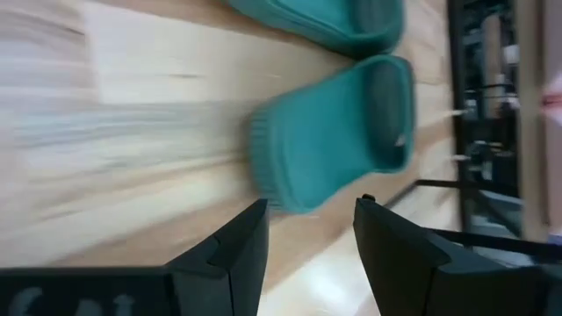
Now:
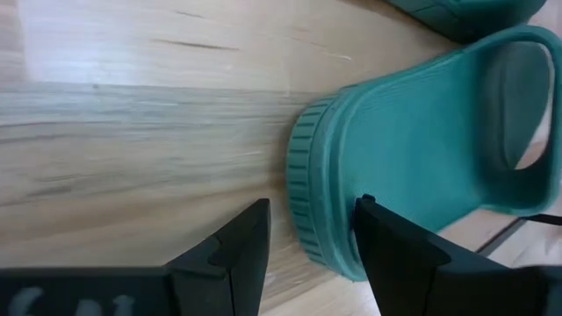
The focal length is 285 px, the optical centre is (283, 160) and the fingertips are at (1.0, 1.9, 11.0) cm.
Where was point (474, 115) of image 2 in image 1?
[362, 110]
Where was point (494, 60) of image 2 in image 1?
[375, 71]
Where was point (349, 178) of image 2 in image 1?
[289, 162]
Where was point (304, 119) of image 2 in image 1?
[257, 124]
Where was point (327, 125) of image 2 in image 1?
[272, 128]
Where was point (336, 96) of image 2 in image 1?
[273, 106]
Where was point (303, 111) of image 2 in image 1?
[252, 114]
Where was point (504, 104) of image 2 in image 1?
[386, 101]
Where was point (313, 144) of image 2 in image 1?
[266, 141]
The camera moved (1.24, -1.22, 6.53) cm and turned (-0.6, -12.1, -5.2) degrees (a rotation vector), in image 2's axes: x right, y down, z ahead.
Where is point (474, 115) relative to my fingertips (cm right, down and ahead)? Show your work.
Match in image 1: (362, 110)
Lens distortion: small
Corrected for the turn = (362, 110) rotated by (0.6, 12.1, 5.2) degrees = (437, 113)
Disparity in x = 437 - 474 = -37 px
Pixels from centre = 437 - 283 = 154 px
Depth = (focal length × move right - pixels from centre × move ahead) / disparity = (285 × 1.24 - 154 × 6.53) / (-37) = (353.4 - 1005.62) / (-37) = -652.22 / (-37) = 17.6 cm
Right of the camera = (x - centre x) × depth / focal length = (474 - 283) × 17.6 / 285 = 11.8 cm
Down from the camera = (y - centre y) × depth / focal length = (115 - 160) × 17.6 / 285 = -2.8 cm
From the fingertips = (right, down, depth) - fingertips = (11.8, -2.8, 17.6) - (1.0, 1.9, 11.0) = (10.8, -4.7, 6.6) cm
Between the fingers? no
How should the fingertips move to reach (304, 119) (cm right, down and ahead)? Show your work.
Match in image 1: (257, 124)
Lens distortion: small, but the shift is too small to rely on once the turn is undone
Estimated depth ≈ 11.4 cm
Right of the camera = (x - centre x) × depth / focal length = (304 - 283) × 11.4 / 285 = 0.8 cm
Down from the camera = (y - centre y) × depth / focal length = (119 - 160) × 11.4 / 285 = -1.6 cm
From the fingertips = (right, down, depth) - fingertips = (0.8, -1.6, 11.4) - (1.0, 1.9, 11.0) = (-0.2, -3.5, 0.4) cm
Between the fingers? no
